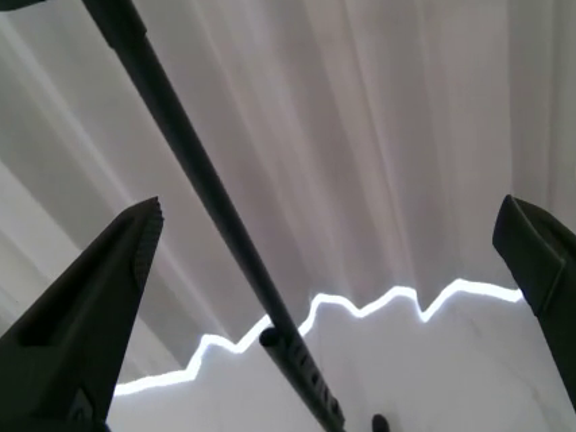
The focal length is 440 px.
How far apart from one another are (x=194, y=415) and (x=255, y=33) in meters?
0.981

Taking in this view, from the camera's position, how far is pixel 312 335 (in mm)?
1260

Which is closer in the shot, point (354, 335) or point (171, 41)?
point (171, 41)

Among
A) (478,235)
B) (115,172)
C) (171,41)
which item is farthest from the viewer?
(478,235)

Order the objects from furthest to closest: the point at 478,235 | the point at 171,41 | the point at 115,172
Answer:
the point at 478,235 → the point at 115,172 → the point at 171,41

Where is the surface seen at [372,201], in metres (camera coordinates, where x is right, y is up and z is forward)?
(0.198, 0.032, 1.026)

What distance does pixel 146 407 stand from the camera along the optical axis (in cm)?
123.5

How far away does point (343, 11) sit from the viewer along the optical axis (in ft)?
2.263

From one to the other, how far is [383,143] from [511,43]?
283 millimetres

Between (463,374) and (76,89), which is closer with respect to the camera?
(76,89)

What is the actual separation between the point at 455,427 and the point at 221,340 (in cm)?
67.5

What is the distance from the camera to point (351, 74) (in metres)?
0.775

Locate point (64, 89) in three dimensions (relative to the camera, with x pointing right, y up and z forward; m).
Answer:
(-0.387, 0.218, 0.758)

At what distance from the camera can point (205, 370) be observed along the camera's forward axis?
126.5 cm

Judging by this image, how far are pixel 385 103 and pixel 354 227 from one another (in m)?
0.359

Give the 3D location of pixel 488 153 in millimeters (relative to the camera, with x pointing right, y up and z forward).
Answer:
(434, 135, 942)

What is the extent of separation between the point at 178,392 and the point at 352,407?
497 millimetres

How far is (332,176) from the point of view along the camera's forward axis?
96.0cm

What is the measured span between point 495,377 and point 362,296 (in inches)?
15.86

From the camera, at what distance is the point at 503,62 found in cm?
78.1

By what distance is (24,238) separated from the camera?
1019mm

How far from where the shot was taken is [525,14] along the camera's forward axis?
28.05 inches

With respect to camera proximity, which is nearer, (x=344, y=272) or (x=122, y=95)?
(x=122, y=95)
